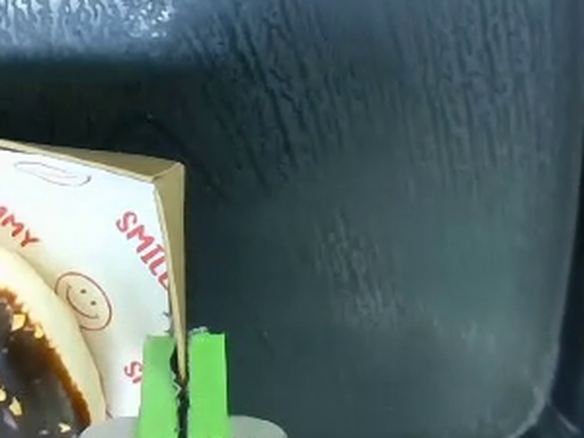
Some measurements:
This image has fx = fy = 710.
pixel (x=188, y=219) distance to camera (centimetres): 20.6
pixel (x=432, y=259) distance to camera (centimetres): 22.0
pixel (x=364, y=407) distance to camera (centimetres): 24.4
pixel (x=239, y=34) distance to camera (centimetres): 18.5
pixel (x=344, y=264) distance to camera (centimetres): 21.8
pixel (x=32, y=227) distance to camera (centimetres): 15.1
